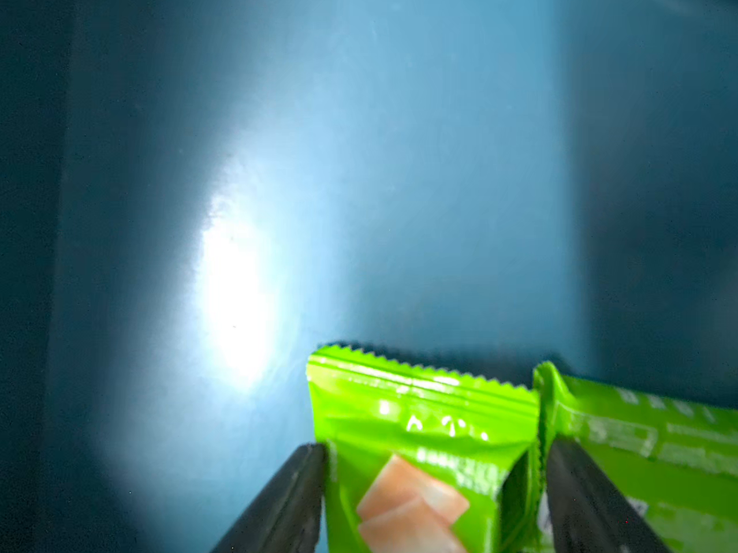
For a straight-on approach to the drawer at column 379, row 145, shift the end effector 0.5 in to the left and 2.7 in up.
Distance from the fingertips to the cookies at column 413, row 481: 0.3 in.
Only counting the approach direction, the drawer at column 379, row 145 is forward of the fingertip plane by 1.0 in.
